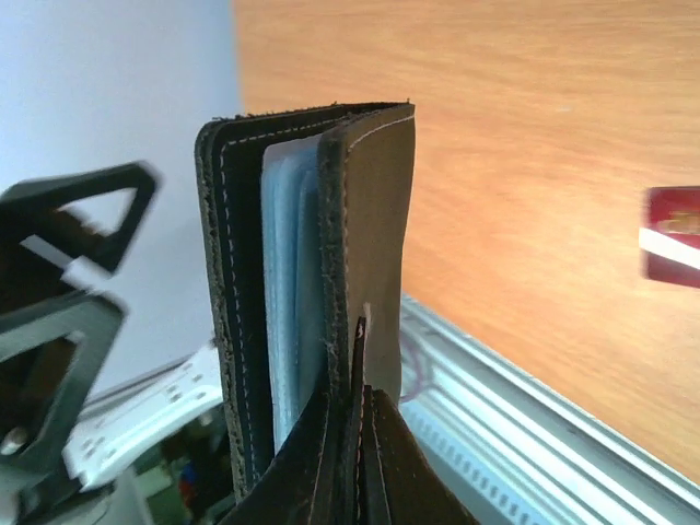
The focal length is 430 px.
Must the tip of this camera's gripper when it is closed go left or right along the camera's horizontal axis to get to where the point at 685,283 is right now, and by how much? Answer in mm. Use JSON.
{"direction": "right", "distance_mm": 187}

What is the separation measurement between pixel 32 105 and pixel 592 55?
58.5 cm

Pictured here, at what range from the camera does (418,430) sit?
0.494m

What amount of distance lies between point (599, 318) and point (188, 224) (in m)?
0.604

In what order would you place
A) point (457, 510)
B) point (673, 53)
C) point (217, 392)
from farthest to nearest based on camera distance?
point (217, 392), point (673, 53), point (457, 510)

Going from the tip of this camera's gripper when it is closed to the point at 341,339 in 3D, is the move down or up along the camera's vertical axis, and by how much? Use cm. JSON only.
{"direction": "up", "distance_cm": 2.0}

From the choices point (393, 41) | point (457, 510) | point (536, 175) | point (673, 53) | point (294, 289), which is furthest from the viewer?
point (393, 41)

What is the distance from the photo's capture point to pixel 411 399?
48.7 cm

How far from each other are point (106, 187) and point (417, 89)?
0.811 feet

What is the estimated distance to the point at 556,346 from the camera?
317mm

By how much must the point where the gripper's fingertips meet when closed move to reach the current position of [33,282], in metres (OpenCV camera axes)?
(-0.156, -0.022, 0.115)

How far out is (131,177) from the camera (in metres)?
0.216

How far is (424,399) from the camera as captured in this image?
0.467m

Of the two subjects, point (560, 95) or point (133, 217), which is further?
point (560, 95)

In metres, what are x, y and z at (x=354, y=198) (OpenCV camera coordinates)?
(0.001, -0.011, 0.076)

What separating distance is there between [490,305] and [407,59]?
0.214 meters

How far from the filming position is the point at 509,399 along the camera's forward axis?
371 mm

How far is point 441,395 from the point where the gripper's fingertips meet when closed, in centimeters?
37.7

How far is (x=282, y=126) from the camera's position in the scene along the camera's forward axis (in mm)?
91

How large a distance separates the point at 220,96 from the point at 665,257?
1.950ft

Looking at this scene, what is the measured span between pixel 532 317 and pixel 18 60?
1.979 feet

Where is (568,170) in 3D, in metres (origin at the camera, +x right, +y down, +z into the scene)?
(0.140, -0.057, 0.271)

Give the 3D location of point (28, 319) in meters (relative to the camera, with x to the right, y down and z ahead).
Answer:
(-0.107, 0.020, 0.143)

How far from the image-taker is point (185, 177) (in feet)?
2.166

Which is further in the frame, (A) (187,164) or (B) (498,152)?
(A) (187,164)

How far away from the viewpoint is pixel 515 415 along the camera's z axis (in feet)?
1.213

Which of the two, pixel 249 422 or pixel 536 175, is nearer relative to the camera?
pixel 249 422
